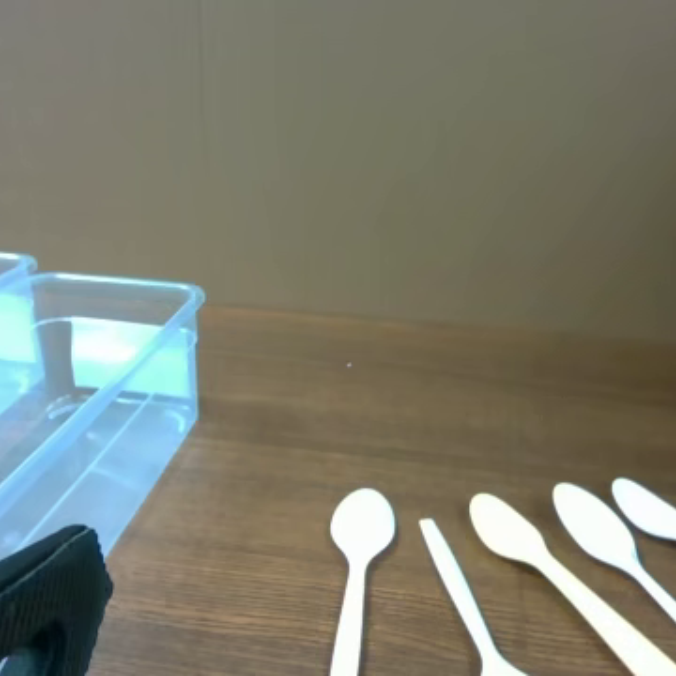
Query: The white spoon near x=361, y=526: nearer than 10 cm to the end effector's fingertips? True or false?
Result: False
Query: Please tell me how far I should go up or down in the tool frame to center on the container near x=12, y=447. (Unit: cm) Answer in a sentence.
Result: The up/down offset of the container near x=12, y=447 from the tool axis, in the gripper's own frame, is 16.5 cm down.
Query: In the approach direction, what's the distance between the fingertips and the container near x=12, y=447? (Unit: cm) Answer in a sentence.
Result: The axial distance from the jaws to the container near x=12, y=447 is 26.4 cm.
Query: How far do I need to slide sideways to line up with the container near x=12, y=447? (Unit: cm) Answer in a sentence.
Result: With respect to the gripper tips, the lateral displacement of the container near x=12, y=447 is 26.2 cm left.
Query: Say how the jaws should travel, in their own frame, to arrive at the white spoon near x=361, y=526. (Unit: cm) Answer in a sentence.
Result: The hand-frame displacement from the fingertips to the white spoon near x=361, y=526 is 2.4 cm left, 18.2 cm down and 21.0 cm forward.
